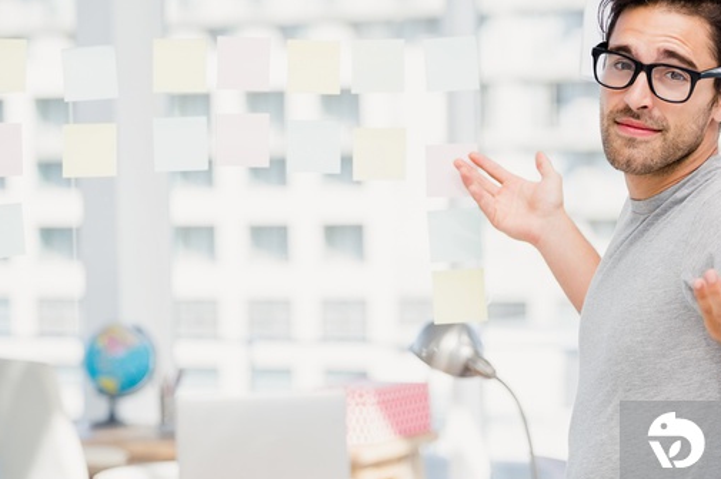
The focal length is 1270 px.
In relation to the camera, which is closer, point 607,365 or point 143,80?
point 607,365

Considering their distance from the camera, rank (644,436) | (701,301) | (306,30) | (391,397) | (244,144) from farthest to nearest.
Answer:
(306,30), (391,397), (244,144), (644,436), (701,301)

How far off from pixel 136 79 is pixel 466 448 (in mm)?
1977

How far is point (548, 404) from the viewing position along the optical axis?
4.76 m

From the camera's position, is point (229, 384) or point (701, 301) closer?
point (701, 301)

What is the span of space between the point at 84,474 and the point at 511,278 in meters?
1.74

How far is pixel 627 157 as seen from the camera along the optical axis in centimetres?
180

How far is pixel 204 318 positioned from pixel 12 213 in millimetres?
2595

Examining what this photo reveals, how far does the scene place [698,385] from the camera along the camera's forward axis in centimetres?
168

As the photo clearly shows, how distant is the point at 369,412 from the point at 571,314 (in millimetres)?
1081

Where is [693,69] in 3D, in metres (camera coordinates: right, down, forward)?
(0.48, -0.24, 1.80)

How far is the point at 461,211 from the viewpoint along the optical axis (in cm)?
257

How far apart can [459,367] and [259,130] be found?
2.32ft

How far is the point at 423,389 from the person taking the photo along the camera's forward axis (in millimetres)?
4288

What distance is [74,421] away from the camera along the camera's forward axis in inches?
189

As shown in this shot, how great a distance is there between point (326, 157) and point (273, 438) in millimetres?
661

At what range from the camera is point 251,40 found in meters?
2.70

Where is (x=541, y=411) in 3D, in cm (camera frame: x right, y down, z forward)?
(68, 65, 476)

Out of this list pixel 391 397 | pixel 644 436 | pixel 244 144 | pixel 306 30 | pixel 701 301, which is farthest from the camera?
pixel 306 30

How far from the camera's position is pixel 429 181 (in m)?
2.49

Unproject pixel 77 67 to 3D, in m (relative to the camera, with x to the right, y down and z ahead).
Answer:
(-0.59, -0.36, 2.67)

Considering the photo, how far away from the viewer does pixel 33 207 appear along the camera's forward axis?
210 inches

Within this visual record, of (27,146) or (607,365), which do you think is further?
(27,146)
